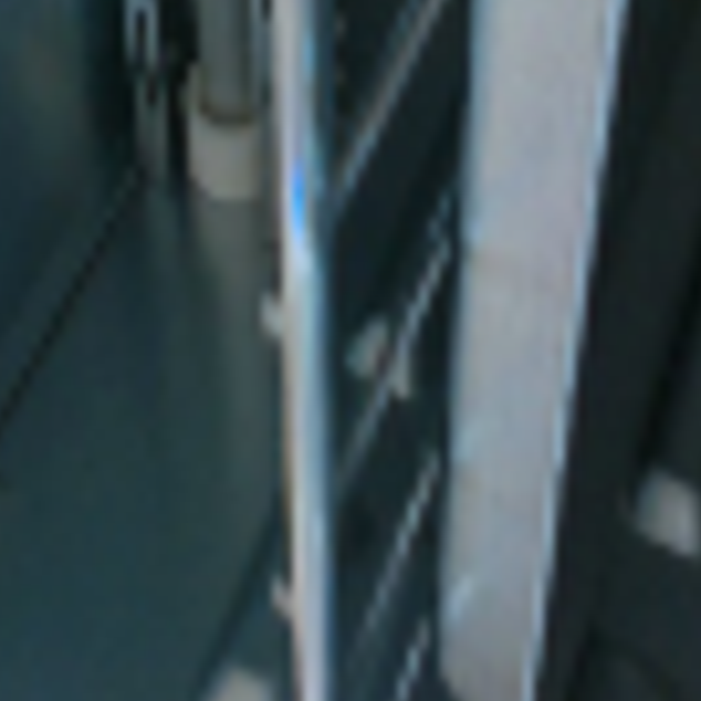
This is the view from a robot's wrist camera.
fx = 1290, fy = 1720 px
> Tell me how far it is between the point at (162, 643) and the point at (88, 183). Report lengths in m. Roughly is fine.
0.06 m
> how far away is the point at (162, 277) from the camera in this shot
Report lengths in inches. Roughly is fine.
8 in
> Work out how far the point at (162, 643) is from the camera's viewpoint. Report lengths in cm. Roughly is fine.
18 cm
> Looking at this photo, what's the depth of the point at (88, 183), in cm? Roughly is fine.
21 cm
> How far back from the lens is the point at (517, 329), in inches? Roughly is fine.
4 in
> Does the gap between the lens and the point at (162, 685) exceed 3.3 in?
yes
